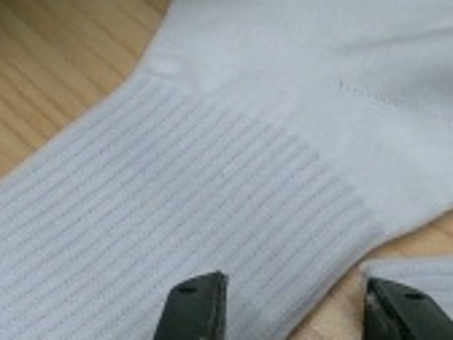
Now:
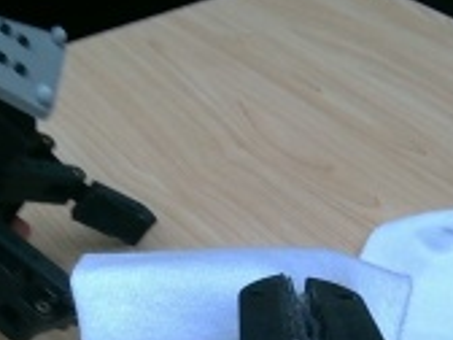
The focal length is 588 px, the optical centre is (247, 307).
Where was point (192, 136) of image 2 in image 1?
out of view
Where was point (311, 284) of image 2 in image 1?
moved
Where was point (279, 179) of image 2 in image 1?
out of view
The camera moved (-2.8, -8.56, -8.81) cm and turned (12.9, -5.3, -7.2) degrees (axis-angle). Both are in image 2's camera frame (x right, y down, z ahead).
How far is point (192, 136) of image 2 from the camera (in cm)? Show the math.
Same point in image 1: out of view, so can't triangulate
Estimated depth: about 39.5 cm
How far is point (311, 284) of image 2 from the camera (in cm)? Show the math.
Same point in image 1: it moved, so can't triangulate
Estimated depth: about 11.1 cm
